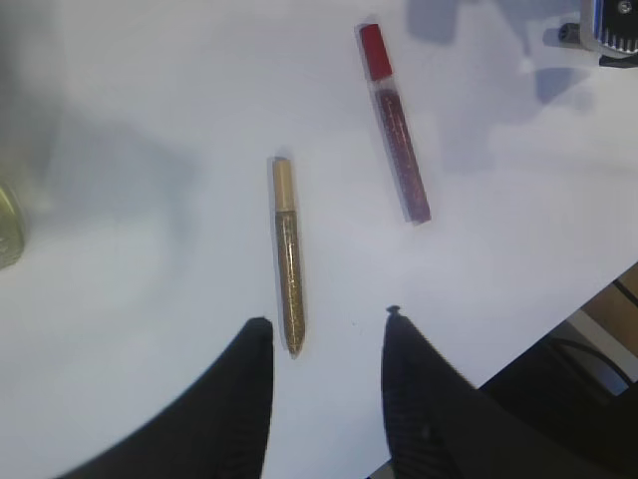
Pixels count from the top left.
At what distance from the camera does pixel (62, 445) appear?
I'd say 32.3cm.
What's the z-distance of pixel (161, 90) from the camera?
Estimated at 30.3cm.
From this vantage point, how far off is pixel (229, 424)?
I'd estimate 7.5cm.
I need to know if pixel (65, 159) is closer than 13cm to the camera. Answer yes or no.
no
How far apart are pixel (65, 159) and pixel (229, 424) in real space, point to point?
Just about 27.5cm.
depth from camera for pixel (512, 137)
About 33.5cm.
